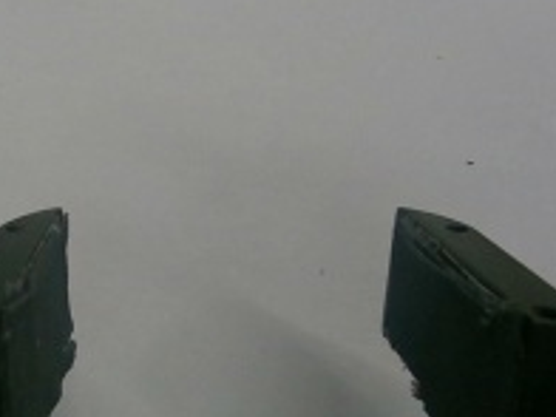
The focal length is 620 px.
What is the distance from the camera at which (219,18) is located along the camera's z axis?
19.5cm

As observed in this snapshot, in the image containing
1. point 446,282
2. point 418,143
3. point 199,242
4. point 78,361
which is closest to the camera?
point 446,282

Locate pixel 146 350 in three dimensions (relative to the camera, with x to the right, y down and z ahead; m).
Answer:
(-0.027, 0.029, 0.124)

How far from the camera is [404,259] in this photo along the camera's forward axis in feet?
0.311

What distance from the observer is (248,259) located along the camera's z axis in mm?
140

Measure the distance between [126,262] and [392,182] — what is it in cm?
6.7

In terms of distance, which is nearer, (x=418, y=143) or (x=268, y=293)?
(x=268, y=293)

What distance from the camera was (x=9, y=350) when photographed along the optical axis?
6.4 centimetres

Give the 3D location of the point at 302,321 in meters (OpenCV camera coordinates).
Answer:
(0.005, 0.024, 0.132)

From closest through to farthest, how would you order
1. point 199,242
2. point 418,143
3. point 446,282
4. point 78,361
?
1. point 446,282
2. point 78,361
3. point 199,242
4. point 418,143

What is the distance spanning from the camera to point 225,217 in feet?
0.482

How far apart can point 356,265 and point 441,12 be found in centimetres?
10.0

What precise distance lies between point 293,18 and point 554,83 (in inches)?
2.97

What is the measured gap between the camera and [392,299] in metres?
0.099

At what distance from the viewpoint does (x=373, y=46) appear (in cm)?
18.9

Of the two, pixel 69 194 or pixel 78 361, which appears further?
pixel 69 194

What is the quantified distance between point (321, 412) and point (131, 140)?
84mm

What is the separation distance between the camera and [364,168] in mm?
159

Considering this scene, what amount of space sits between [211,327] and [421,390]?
5.0cm

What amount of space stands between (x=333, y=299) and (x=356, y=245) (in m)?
0.015

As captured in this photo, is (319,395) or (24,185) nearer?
(319,395)

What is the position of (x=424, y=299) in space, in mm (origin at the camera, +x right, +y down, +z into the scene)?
(20, 13, 90)

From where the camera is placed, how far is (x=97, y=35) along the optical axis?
0.186 metres
